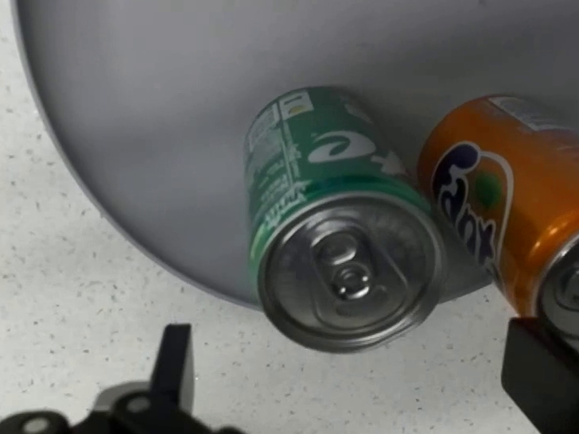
7.8 cm: is the green can near (346, 242) wider than that? -> no
Would you say the green can near (346, 242) or the grey plate near (158, 71) is farther from the camera? -> grey plate
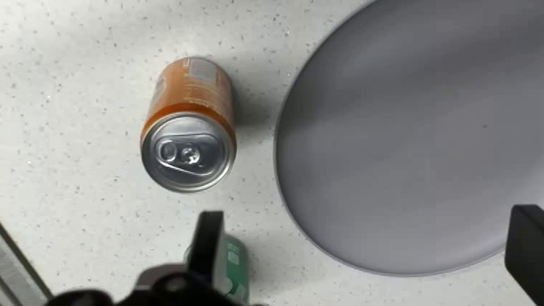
2.4 cm: is the orange can near (187, 131) wider than that? -> yes
Would you say the grey plate near (440, 120) or the orange can near (187, 131) is farther from the camera? -> grey plate
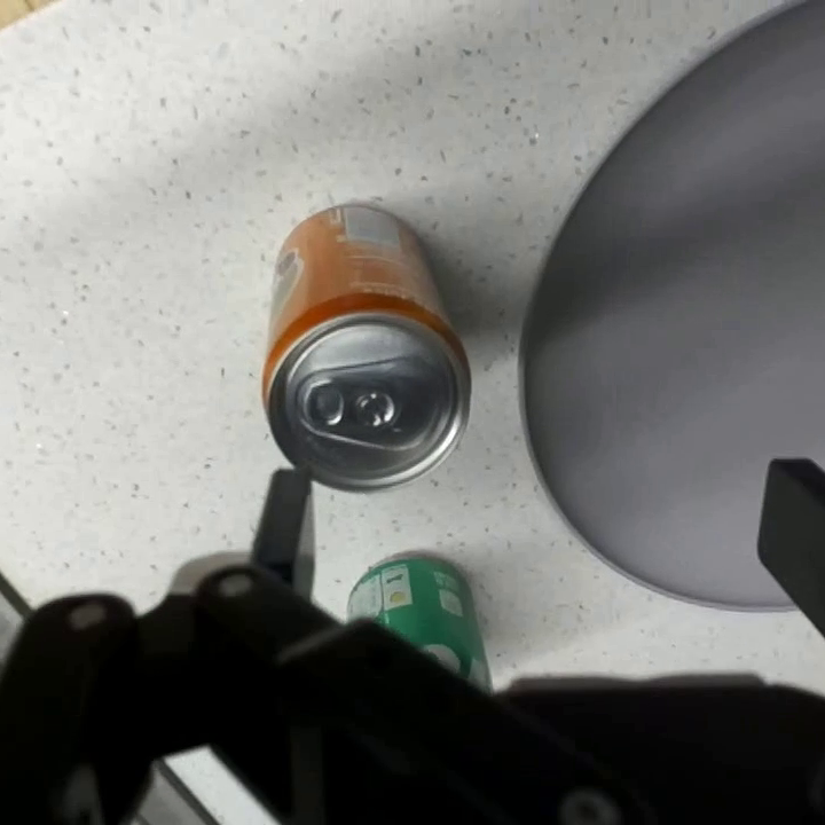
Would you say the grey plate near (818, 296) or the orange can near (366, 374) is farther from the camera? -> grey plate
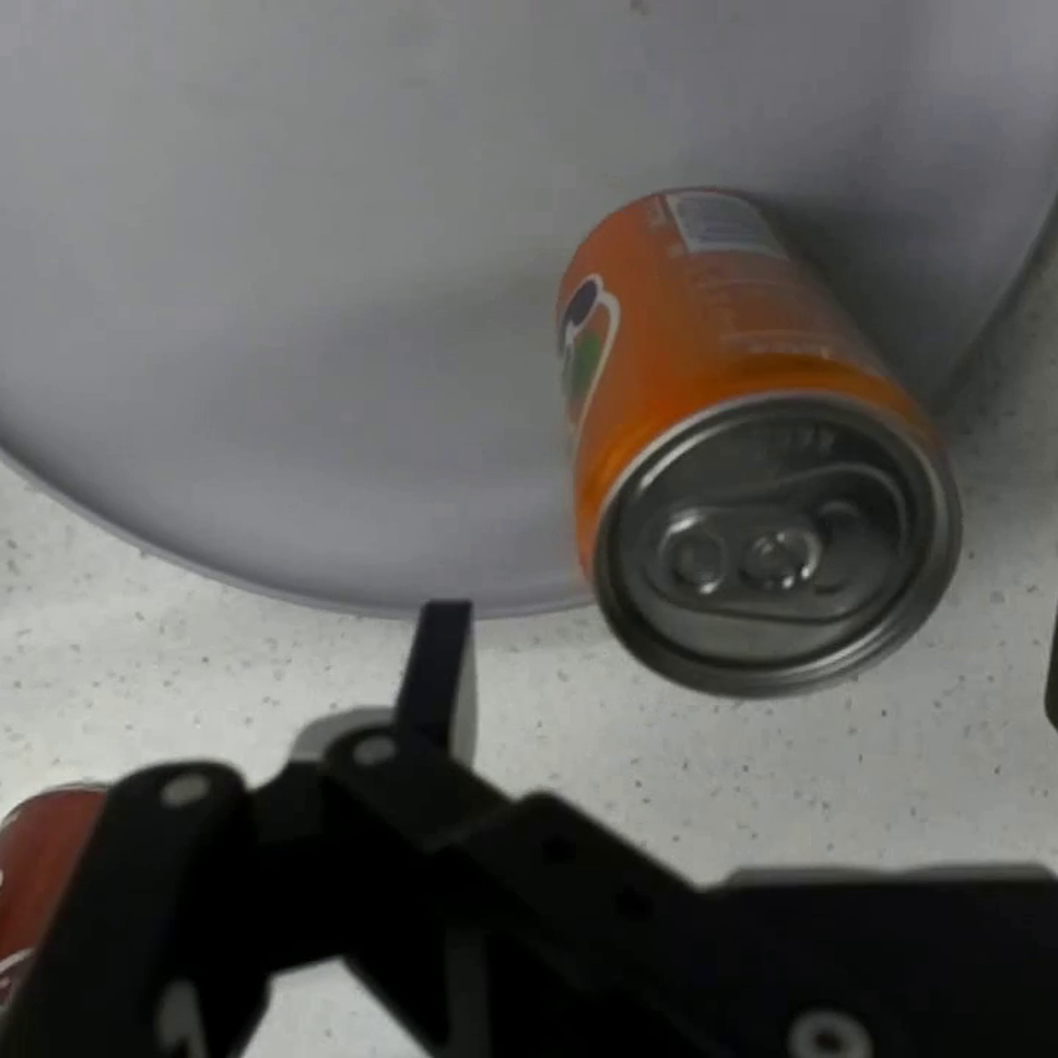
Would you say the grey plate near (196, 222) or the orange can near (764, 494) is farther from the camera? -> grey plate
